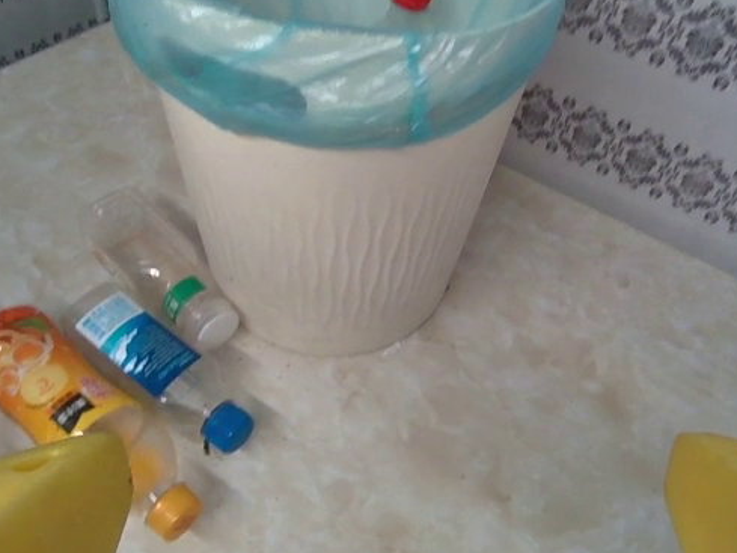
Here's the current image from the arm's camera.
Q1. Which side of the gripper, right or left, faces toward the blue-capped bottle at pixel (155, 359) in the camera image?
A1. left

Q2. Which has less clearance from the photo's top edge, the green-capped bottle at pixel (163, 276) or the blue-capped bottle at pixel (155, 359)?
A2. the green-capped bottle

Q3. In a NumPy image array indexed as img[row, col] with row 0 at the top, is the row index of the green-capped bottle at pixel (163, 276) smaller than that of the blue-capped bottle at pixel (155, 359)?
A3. yes

